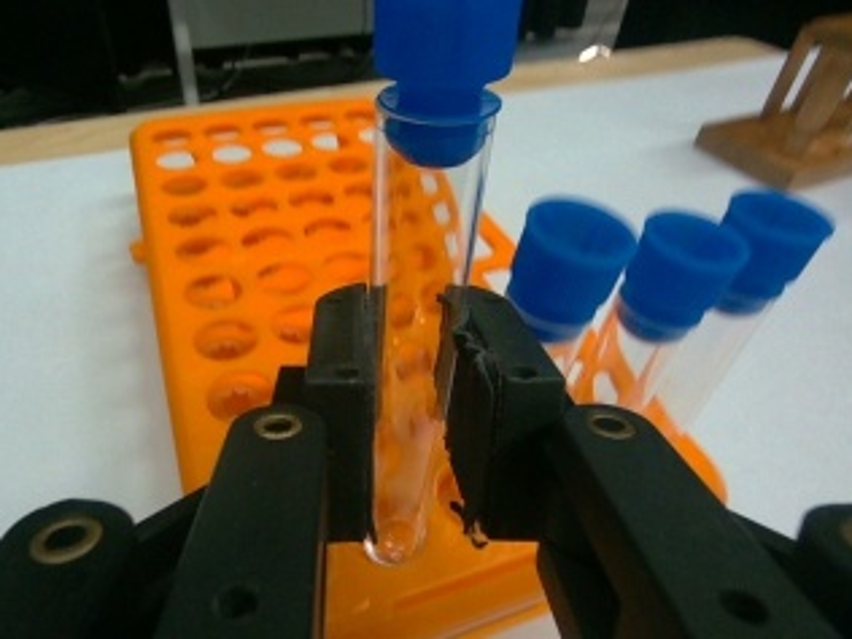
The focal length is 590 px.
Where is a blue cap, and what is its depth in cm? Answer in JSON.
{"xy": [578, 241], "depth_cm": 8.7}
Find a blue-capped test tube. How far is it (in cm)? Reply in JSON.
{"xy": [780, 225], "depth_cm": 10.4}
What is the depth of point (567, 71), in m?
0.538
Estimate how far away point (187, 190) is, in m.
0.239
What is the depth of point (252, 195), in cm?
23.0
